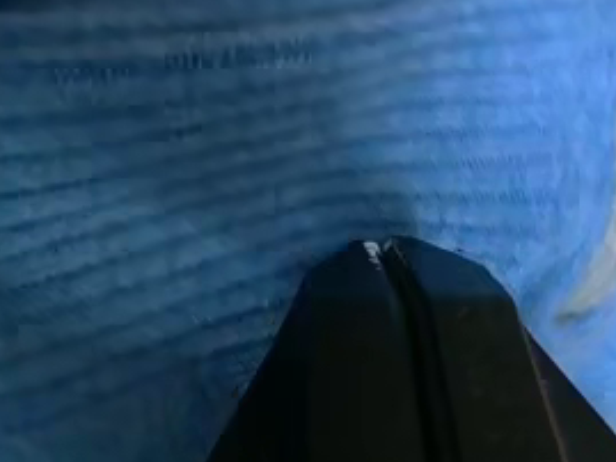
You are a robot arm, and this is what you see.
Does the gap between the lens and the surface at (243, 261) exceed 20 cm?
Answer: No
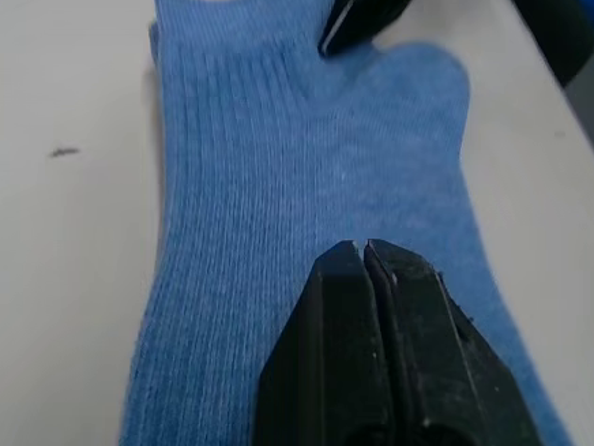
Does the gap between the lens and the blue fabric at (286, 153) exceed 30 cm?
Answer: No
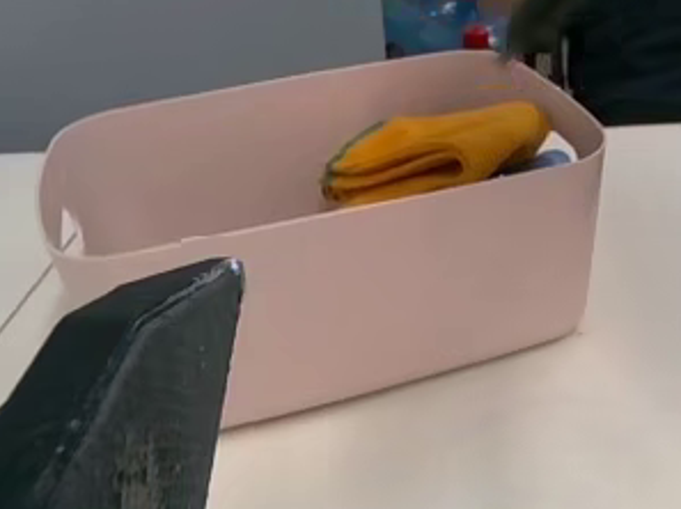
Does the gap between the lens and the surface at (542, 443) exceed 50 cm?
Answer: No
